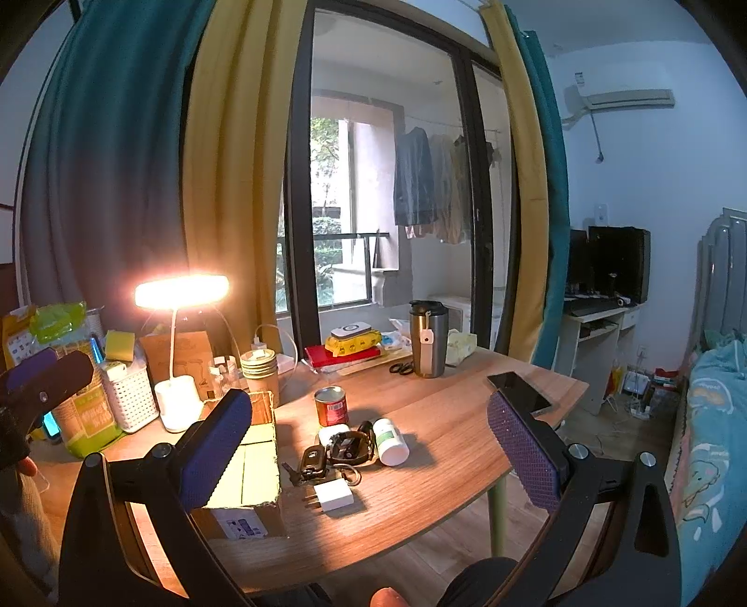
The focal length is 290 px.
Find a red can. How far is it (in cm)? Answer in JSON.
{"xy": [330, 405], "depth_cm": 46.0}
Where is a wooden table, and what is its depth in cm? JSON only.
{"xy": [448, 434], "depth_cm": 43.3}
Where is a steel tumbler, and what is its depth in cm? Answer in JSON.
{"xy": [427, 339], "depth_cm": 59.9}
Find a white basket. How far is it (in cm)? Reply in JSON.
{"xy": [129, 397], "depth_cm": 38.9}
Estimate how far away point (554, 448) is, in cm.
6.5
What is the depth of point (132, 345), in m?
0.418
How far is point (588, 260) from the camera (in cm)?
144.9
